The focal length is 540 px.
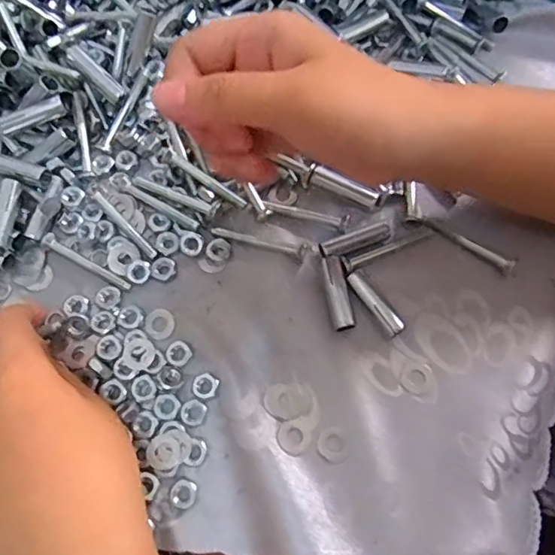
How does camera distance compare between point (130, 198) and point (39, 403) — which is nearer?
point (39, 403)

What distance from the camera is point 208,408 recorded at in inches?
10.84

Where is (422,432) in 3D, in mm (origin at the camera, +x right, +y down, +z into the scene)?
(71, 76, 269)

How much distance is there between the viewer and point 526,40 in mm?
351

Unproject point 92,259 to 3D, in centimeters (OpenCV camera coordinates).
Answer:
(-10.4, -1.0, 30.6)

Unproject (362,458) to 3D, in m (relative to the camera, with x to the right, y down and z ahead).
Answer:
(0.042, 0.088, 0.265)

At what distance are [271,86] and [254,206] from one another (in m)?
0.11

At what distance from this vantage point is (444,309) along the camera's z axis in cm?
29.2

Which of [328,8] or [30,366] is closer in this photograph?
[30,366]

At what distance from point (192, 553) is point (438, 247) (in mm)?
200

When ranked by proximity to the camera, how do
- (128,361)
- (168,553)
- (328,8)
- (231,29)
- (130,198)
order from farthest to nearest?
(328,8) → (130,198) → (128,361) → (168,553) → (231,29)

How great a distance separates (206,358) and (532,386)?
0.17 metres

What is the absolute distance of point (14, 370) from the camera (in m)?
0.22

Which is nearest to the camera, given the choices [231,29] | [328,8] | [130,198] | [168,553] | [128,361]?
[231,29]

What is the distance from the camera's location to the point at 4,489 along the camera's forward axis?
0.687 feet

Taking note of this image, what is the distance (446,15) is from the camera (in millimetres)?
349

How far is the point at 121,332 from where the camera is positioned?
0.948 ft

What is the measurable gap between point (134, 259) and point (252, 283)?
0.218ft

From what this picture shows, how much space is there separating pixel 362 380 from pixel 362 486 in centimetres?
5.1

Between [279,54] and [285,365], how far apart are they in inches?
5.85

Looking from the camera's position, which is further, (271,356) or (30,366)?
(271,356)

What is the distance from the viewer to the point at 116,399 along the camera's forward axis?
0.909 ft

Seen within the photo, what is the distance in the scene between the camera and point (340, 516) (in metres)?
0.26
